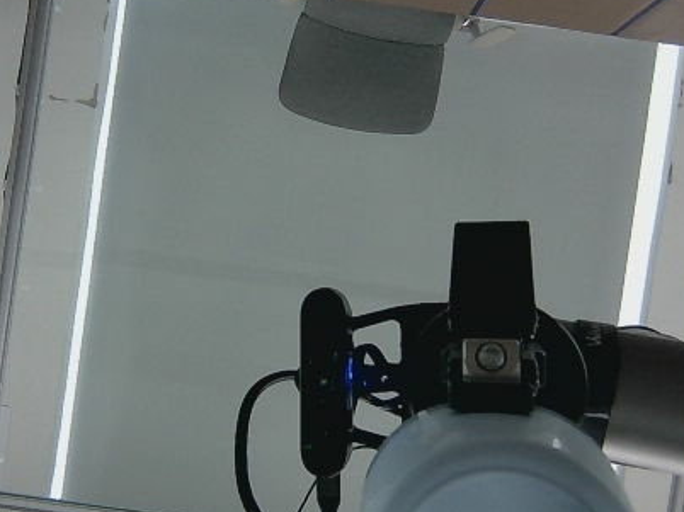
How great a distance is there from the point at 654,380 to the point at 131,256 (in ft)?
7.141

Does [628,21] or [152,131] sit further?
[152,131]

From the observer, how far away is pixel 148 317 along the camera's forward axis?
96.42 inches

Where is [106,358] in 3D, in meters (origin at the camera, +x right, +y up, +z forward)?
(-0.741, -0.321, 2.450)

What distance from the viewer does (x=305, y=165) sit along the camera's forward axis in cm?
244.3

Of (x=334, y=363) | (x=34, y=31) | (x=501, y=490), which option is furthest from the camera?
(x=34, y=31)

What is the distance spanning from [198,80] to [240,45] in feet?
0.558

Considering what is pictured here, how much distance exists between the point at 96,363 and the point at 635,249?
1708 mm

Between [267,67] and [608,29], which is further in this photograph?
[267,67]

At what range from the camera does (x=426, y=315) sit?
343mm

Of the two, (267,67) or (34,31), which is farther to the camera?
(267,67)

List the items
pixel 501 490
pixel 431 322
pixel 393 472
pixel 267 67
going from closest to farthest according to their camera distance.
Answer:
pixel 501 490 → pixel 393 472 → pixel 431 322 → pixel 267 67

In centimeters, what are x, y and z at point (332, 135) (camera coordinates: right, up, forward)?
(-3.0, 37.1, 244.4)

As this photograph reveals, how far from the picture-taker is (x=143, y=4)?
2.428 metres

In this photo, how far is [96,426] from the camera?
2.453 m

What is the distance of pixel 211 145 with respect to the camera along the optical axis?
2.438 m

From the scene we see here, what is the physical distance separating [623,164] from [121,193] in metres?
1.546

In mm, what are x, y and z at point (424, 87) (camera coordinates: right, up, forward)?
(216, 444, 2112)

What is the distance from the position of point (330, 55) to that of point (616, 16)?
3.084 feet

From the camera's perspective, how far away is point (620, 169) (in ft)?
8.108

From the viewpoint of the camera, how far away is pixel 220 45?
7.972 ft

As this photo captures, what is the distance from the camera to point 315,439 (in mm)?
365

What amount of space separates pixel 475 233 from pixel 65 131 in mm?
2350
